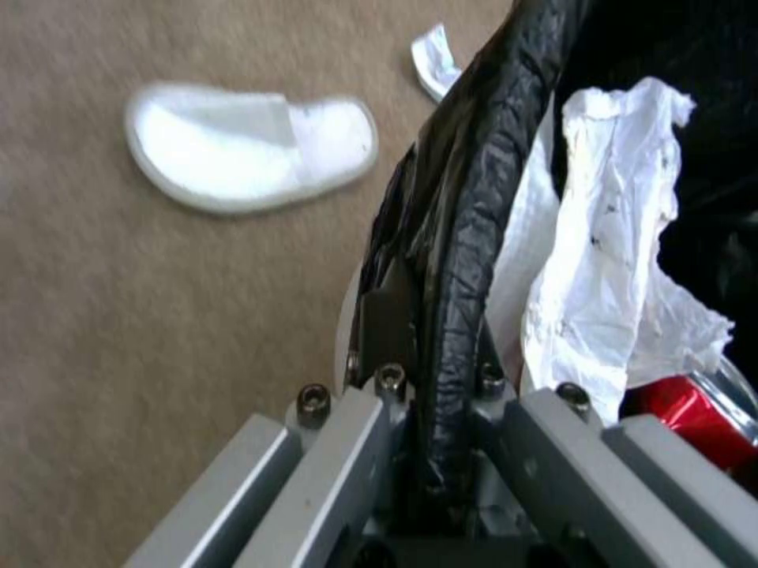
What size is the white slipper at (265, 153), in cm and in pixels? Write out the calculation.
True span ≈ 25.4 cm
Edge pixels: (128, 142), (373, 163)
Span in pixels = √((373 − 128)² + (163 − 142)²) = 246 px
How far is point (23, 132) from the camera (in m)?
0.308
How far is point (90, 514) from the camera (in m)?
0.263
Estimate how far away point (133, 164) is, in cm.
34.4
